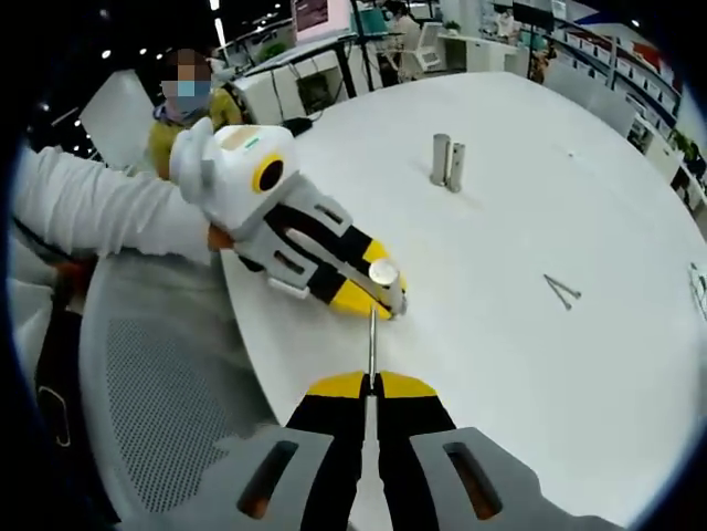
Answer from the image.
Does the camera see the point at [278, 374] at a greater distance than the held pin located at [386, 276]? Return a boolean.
true
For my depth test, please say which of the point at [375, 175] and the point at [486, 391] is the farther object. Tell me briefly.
My answer is the point at [375, 175].
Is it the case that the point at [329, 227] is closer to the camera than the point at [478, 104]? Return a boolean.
true
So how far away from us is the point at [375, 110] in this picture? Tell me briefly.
Depth: 41.7cm.
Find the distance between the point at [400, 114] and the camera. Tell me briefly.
It's roughly 38.8cm from the lens.
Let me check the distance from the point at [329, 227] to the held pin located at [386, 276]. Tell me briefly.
Straight line: 6.7cm.
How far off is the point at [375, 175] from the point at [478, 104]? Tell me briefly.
Close to 36.6cm.
